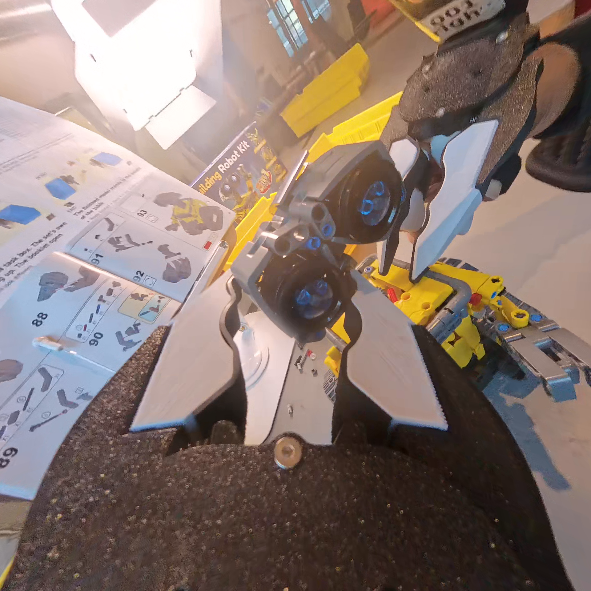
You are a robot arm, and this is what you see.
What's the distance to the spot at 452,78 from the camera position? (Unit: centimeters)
16.4
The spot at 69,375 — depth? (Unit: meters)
0.215
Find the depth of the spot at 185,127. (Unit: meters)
0.590
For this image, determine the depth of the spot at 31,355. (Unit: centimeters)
20.9
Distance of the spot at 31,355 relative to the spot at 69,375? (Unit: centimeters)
3.3
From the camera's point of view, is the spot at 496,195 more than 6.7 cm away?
Yes
